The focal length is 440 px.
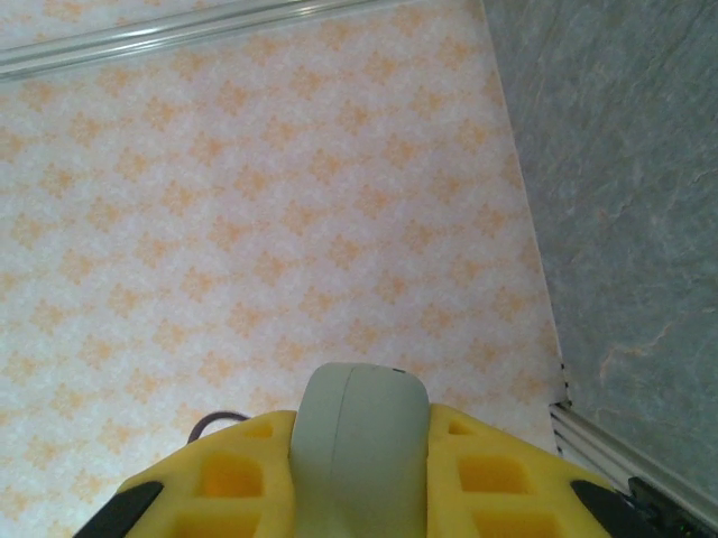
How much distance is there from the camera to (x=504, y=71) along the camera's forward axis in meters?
0.614

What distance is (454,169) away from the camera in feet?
2.385

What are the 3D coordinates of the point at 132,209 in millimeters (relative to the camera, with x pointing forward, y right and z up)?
(710, -376, 92)

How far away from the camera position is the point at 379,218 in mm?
724

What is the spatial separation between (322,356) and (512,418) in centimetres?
33.4

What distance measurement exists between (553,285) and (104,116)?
2.449 feet

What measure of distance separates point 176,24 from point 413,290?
56.7cm

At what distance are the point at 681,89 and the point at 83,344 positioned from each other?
0.837m

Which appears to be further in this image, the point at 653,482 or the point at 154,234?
the point at 154,234

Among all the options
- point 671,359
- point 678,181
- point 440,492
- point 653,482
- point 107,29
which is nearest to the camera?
point 440,492

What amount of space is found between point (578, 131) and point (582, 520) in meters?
0.496

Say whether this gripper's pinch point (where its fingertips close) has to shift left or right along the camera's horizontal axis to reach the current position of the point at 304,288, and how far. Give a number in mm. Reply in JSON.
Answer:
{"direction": "left", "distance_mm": 97}

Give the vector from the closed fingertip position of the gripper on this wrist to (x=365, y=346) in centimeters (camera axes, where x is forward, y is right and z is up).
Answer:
(63.0, 0.2, -9.9)

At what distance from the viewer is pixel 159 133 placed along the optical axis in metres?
0.711

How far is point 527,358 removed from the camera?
0.731m

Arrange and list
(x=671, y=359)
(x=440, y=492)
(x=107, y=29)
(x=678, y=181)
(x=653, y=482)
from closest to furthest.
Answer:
1. (x=440, y=492)
2. (x=678, y=181)
3. (x=671, y=359)
4. (x=653, y=482)
5. (x=107, y=29)

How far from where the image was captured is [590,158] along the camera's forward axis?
0.460 m

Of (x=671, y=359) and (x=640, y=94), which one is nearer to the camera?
(x=640, y=94)

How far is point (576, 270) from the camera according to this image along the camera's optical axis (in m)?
0.542

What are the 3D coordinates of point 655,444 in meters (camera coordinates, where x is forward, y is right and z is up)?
(0.458, 0.308, -0.189)

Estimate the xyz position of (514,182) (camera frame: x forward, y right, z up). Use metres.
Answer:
(0.729, 0.251, 0.139)

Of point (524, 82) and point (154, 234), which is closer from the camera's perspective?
point (524, 82)

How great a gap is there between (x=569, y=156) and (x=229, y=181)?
1.653 ft

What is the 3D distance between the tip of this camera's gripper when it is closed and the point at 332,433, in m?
0.020

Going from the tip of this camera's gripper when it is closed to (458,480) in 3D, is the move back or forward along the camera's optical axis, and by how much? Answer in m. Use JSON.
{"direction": "back", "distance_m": 0.029}

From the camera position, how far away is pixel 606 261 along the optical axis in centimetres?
47.4

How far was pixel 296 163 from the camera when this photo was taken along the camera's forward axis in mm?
719
